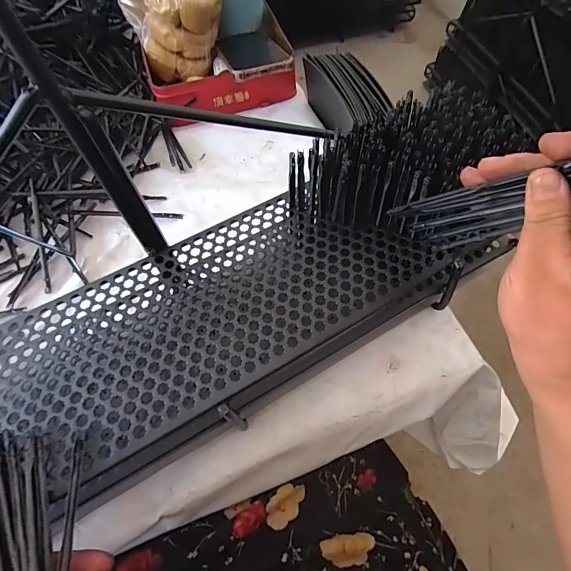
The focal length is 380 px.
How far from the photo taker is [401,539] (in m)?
0.340

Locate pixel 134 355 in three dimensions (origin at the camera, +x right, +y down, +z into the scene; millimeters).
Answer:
(-111, 51, 289)

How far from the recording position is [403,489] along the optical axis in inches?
15.22

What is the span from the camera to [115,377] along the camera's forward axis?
283 millimetres

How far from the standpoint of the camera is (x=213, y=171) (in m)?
0.495

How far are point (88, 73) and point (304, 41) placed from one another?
1136 mm

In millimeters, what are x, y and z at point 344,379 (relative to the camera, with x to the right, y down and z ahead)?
(54, 85, 349)

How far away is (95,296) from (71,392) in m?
0.077

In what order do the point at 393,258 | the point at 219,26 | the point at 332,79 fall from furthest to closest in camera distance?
the point at 219,26
the point at 332,79
the point at 393,258

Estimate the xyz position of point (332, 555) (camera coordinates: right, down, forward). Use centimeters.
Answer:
(4.0, 22.3, 32.5)

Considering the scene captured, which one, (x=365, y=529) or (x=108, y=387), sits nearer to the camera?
(x=108, y=387)

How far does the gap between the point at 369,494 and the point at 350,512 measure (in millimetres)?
27

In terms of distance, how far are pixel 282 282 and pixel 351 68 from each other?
0.315 metres

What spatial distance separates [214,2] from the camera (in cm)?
49.1

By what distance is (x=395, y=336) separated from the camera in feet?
1.226

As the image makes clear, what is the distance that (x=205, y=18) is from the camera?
19.34 inches

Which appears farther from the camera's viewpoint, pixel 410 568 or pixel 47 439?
pixel 410 568

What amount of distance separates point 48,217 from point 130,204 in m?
0.216

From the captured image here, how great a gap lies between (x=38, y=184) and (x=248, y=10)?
0.376 m

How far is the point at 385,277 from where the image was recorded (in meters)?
0.306

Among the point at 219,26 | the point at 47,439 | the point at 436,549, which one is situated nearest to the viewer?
the point at 47,439

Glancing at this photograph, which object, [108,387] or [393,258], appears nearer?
[108,387]

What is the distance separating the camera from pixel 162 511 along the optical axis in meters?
0.311
